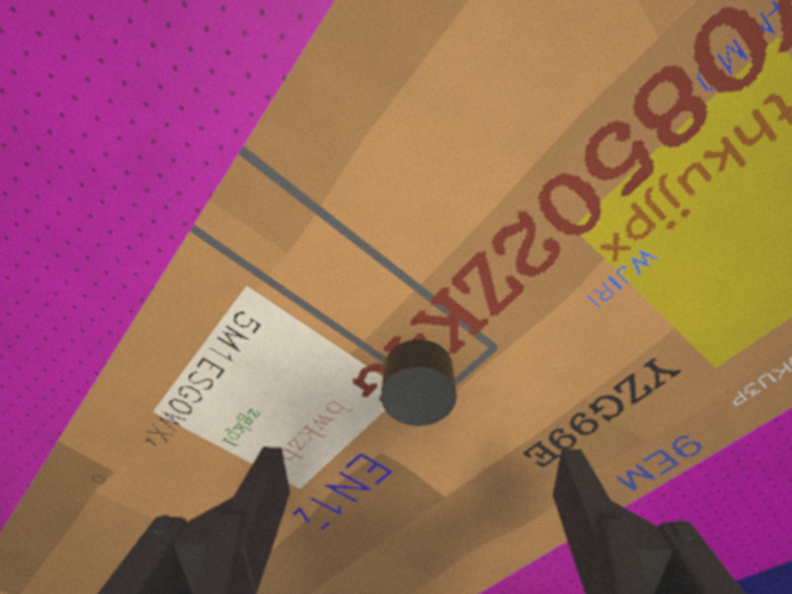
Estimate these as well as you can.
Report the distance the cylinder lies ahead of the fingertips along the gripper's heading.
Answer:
approximately 55 millimeters
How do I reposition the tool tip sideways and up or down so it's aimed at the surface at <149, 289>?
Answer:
115 millimeters to the left / 27 millimeters up
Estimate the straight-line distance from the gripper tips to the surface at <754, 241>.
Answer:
approximately 160 millimeters
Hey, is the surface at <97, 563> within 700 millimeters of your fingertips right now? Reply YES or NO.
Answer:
YES
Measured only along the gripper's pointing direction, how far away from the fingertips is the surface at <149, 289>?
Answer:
approximately 73 millimeters
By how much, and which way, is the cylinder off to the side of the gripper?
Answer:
1 millimeter to the left
